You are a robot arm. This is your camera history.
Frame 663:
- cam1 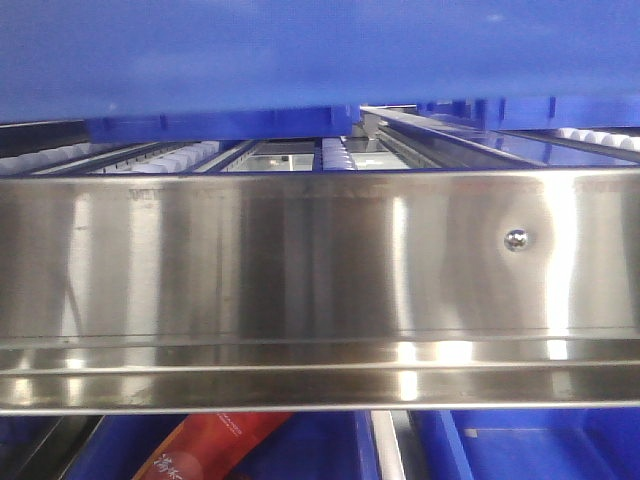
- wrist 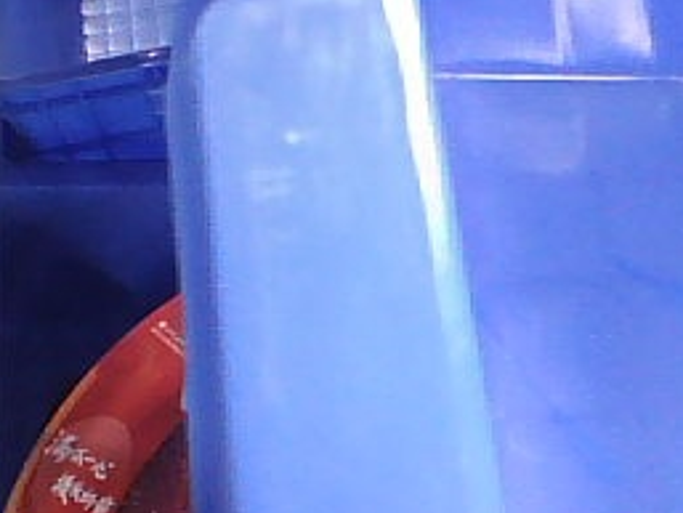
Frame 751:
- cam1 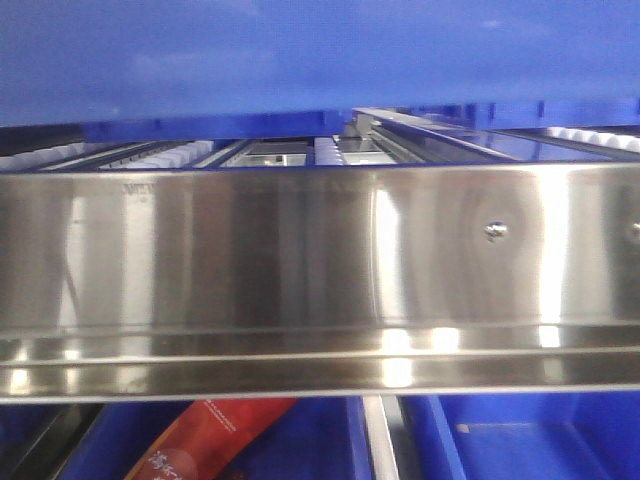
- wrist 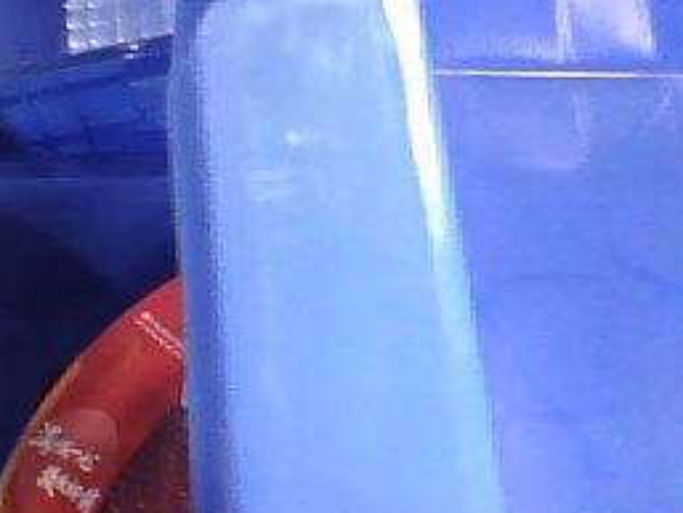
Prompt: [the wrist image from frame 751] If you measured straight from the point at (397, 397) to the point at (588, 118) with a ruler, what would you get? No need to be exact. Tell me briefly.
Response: 245 millimeters

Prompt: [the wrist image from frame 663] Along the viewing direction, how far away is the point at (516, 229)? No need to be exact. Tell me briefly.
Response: Somewhere near 314 millimeters.

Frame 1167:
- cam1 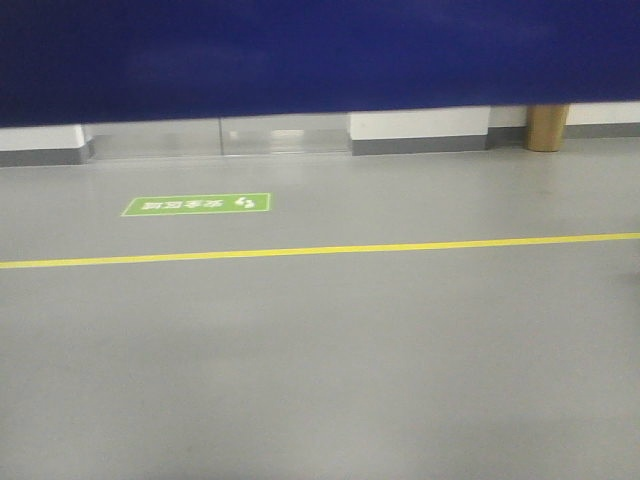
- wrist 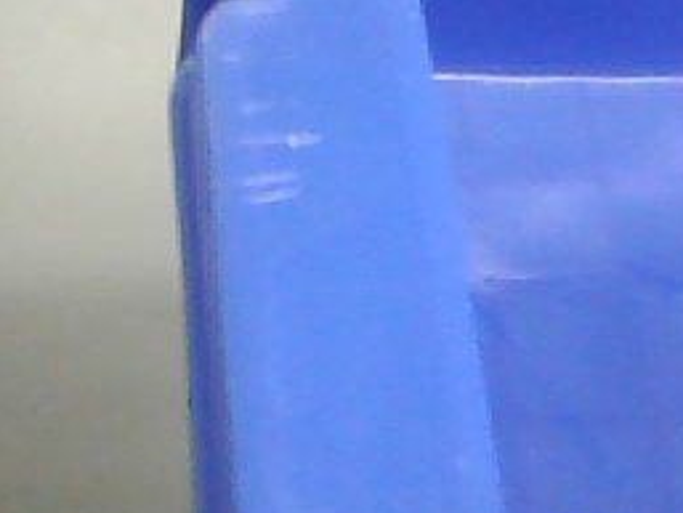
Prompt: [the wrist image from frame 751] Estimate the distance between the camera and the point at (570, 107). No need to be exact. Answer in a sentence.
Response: It's roughly 331 millimeters from the lens.

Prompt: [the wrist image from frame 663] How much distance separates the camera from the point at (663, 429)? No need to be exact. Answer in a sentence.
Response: The point at (663, 429) sits about 299 millimeters away.

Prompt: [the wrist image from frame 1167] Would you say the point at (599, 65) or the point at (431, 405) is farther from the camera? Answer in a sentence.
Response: The point at (599, 65) is the more distant one.

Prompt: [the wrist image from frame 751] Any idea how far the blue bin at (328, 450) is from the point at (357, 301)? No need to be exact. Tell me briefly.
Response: 12 millimeters

